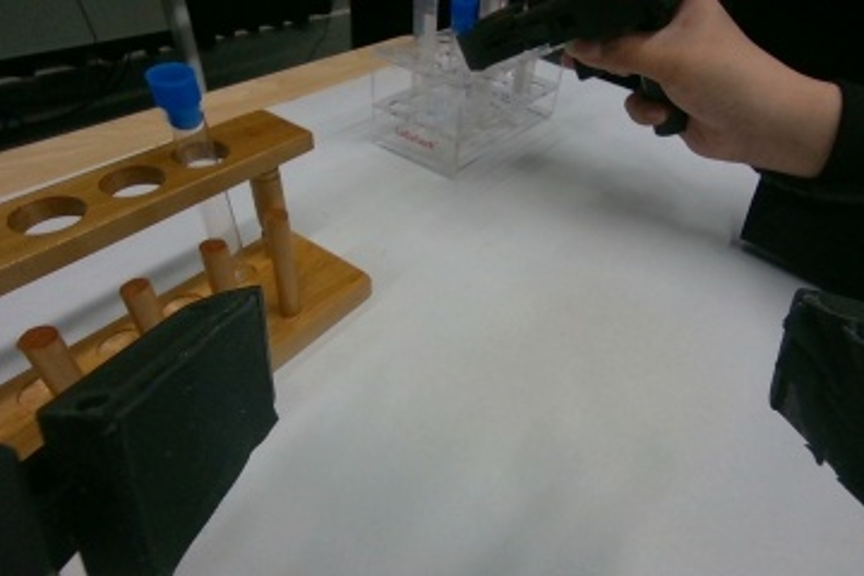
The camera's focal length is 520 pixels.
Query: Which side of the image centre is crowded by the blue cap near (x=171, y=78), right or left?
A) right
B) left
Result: B) left
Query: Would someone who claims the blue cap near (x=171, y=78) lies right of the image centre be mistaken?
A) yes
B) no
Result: A) yes
